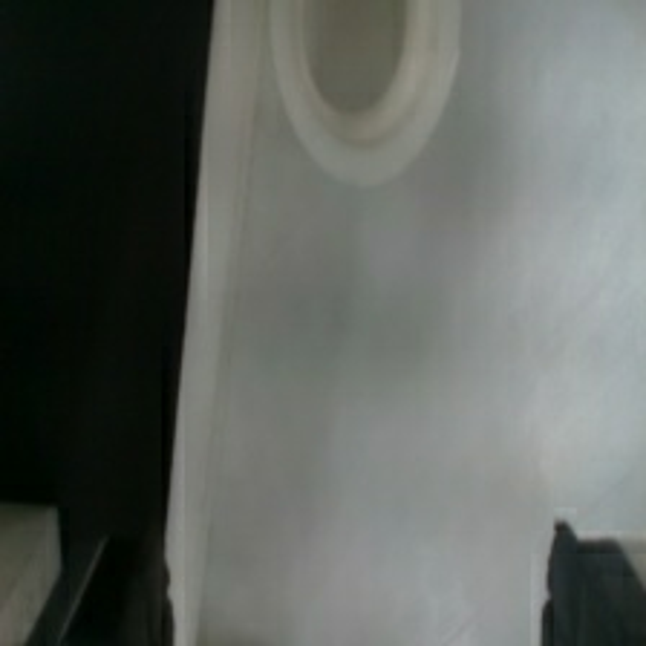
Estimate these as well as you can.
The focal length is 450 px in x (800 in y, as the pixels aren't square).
Input: Work out how far the round socket at (361,73) is from the camera's viewpoint. Use mm.
Output: 107 millimetres
Input: what's the real distance the round socket at (361,73) to pixel (569,237)
Use mm.
Output: 57 millimetres
Input: Compute the depth of pixel (307,607) in camera coordinates. Use mm.
Output: 130 millimetres
Input: Of the two, pixel (278,583) and pixel (370,70), which is closest to the camera?
Output: pixel (370,70)
